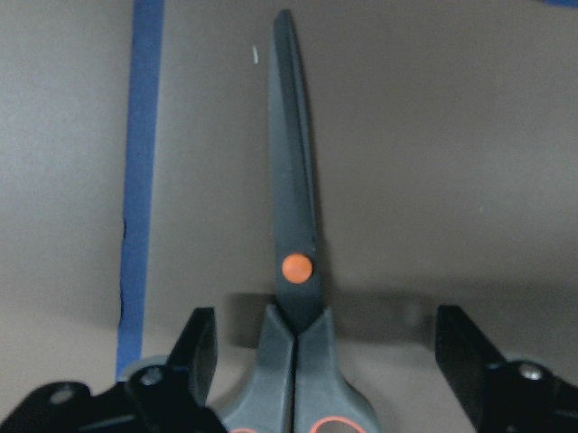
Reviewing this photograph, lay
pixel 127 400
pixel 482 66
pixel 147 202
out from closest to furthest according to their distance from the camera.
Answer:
pixel 127 400 → pixel 482 66 → pixel 147 202

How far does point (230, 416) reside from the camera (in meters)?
0.147

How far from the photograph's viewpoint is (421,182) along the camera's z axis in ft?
0.481

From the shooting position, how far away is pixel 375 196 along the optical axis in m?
0.149

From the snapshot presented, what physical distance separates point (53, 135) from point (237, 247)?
0.082 metres

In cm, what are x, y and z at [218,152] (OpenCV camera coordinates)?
(-2.7, -2.3, 15.2)

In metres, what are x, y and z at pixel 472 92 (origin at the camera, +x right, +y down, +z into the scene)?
(0.060, -0.041, 0.140)

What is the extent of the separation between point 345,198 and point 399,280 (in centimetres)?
3.6

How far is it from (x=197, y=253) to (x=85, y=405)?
2.86 inches

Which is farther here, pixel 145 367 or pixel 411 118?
pixel 411 118

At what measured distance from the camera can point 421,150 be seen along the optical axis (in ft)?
0.475

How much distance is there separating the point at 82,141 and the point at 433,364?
15.6 centimetres

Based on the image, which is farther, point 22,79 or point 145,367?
point 22,79

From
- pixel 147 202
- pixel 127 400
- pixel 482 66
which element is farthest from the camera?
pixel 147 202

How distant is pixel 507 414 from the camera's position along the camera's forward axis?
97 millimetres

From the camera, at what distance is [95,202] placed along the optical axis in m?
0.161

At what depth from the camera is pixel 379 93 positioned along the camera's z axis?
143mm

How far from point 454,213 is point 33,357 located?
18.0cm

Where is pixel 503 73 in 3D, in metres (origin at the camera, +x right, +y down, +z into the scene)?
(0.070, -0.047, 0.138)

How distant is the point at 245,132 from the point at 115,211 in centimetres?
6.0

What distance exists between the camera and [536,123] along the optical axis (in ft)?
0.454

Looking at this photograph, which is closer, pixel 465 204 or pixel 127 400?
pixel 127 400

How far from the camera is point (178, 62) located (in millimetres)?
148
